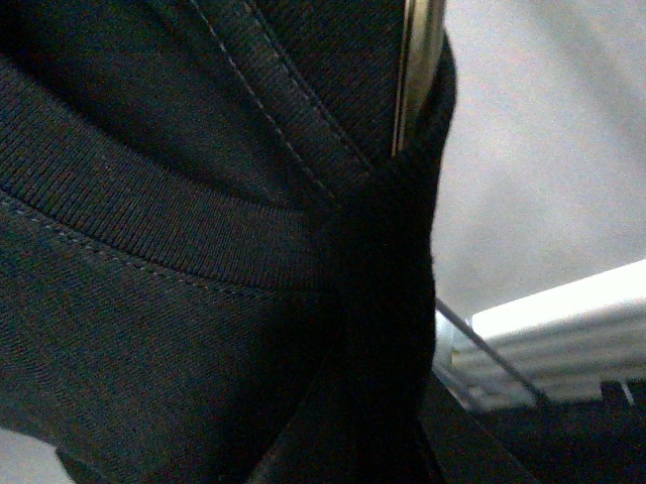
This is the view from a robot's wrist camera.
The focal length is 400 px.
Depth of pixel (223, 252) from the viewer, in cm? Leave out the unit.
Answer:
8.9
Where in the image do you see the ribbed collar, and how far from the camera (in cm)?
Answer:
(150, 213), 8.6 cm
